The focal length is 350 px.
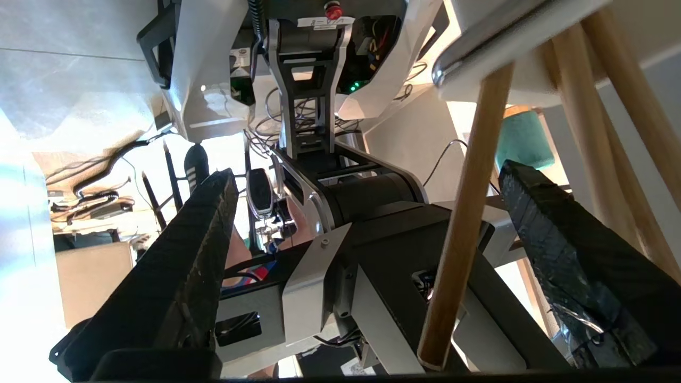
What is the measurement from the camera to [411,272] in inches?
16.20

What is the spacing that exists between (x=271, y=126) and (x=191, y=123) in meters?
0.59

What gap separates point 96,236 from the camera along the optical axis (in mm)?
2312

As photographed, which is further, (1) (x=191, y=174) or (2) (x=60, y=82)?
(1) (x=191, y=174)

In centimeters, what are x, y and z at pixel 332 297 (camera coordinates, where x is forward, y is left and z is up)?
(44.4, 0.9, -12.9)

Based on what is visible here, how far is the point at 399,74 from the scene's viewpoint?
790mm

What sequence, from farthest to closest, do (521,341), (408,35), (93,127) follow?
(93,127) > (408,35) > (521,341)

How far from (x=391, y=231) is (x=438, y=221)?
69mm

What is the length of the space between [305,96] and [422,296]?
0.47 metres

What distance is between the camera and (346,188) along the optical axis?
1.722 ft

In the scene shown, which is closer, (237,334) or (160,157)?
(237,334)

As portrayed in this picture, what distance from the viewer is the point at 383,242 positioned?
43.7 centimetres

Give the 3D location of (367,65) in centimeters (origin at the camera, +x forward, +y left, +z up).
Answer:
(77.9, -6.3, 29.5)

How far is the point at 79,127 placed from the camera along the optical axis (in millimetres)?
1095

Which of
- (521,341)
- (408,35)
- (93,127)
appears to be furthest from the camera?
(93,127)

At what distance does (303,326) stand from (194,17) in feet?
1.49

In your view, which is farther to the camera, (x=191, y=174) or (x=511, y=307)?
(x=191, y=174)

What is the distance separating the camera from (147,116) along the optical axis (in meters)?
1.14

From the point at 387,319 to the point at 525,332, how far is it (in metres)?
0.14

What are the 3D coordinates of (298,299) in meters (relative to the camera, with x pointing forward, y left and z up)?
(0.402, 0.048, -0.119)

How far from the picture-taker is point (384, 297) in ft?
1.27

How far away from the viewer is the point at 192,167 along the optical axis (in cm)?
140.3

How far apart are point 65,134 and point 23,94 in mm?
237
